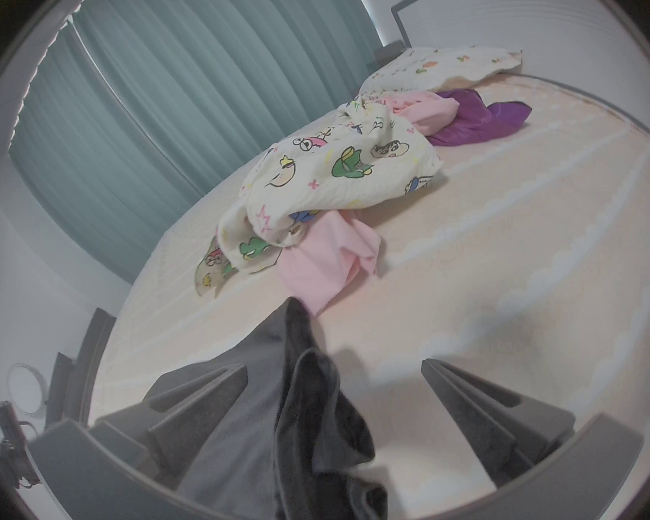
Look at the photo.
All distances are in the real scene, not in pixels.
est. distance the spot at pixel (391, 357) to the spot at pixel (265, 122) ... 150.6 centimeters
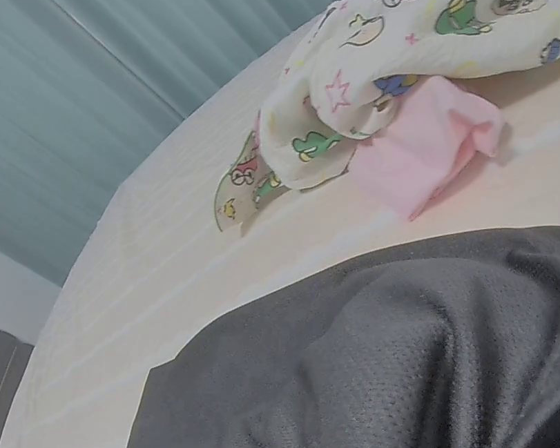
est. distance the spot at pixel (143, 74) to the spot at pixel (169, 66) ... 12.3 centimeters
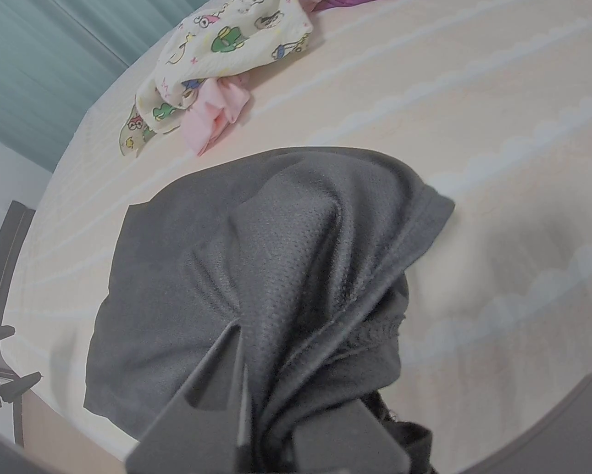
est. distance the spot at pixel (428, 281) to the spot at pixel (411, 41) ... 21.2 centimeters
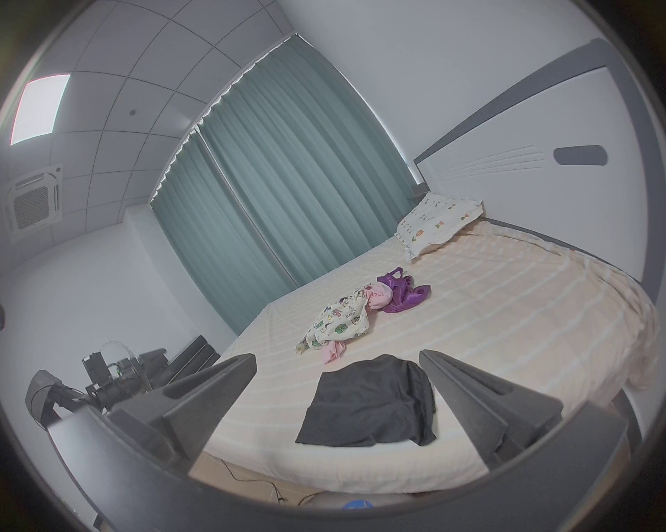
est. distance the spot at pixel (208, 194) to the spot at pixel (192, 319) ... 182.8 centimeters
